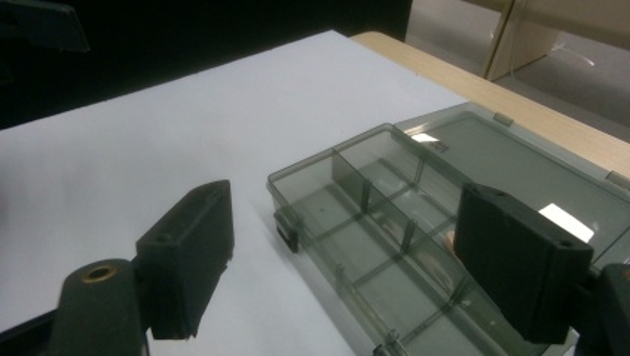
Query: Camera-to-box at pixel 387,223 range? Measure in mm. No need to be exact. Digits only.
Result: 254
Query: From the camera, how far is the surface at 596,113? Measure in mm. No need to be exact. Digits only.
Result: 1458
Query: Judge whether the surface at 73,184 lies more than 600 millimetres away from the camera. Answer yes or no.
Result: no
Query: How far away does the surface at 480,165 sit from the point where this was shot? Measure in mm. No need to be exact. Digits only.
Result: 311
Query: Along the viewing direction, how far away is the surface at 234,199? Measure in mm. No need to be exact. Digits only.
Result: 298
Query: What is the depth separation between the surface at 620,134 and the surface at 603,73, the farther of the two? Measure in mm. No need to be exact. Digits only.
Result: 345
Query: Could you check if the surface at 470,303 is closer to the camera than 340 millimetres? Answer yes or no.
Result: yes
